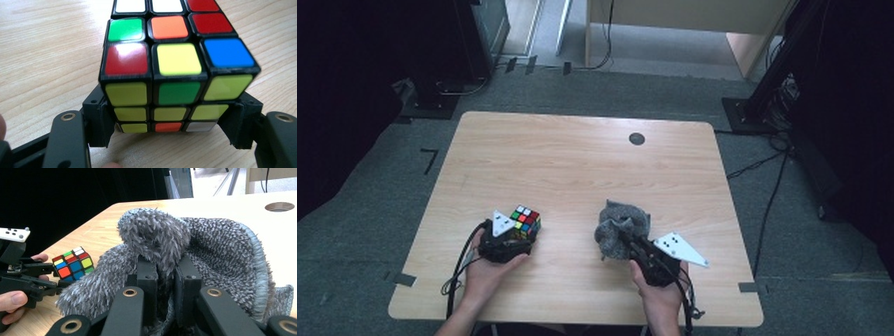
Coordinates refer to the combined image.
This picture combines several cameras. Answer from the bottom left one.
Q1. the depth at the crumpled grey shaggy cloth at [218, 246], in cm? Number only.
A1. 10.4

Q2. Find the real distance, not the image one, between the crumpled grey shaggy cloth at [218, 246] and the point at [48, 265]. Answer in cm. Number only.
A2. 30.5

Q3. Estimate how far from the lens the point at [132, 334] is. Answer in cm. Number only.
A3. 5.0

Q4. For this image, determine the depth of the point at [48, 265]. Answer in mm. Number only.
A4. 309

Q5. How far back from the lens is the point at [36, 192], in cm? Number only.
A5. 95.5

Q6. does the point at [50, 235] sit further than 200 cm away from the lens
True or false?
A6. false

